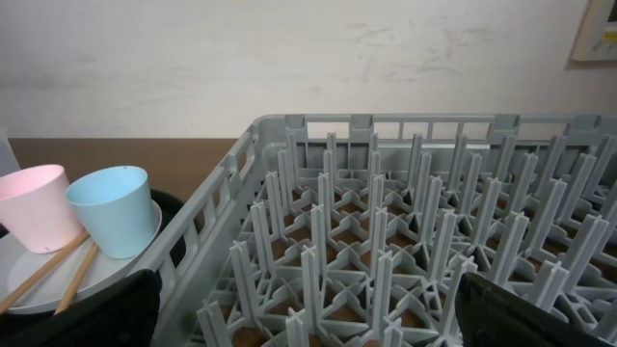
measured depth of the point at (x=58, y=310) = 0.26 m
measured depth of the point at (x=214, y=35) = 0.56 m
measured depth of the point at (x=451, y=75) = 0.54 m
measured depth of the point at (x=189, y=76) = 0.61 m
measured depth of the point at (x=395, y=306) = 0.26 m
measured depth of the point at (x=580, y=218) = 0.36 m
